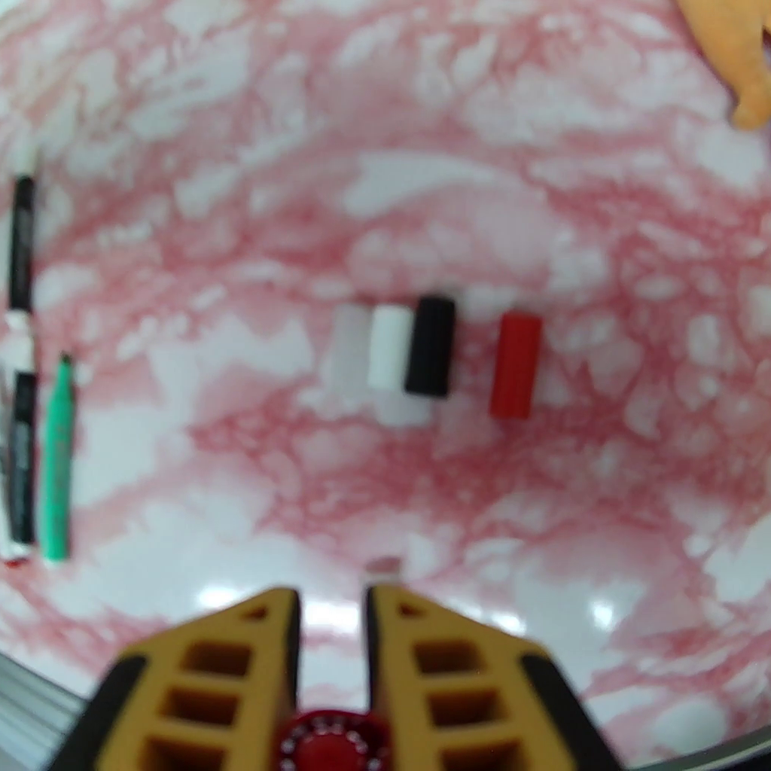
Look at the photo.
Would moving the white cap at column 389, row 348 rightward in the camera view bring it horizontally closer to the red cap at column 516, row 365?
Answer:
Yes
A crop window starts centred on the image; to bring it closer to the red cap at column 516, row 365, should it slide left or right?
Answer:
Right
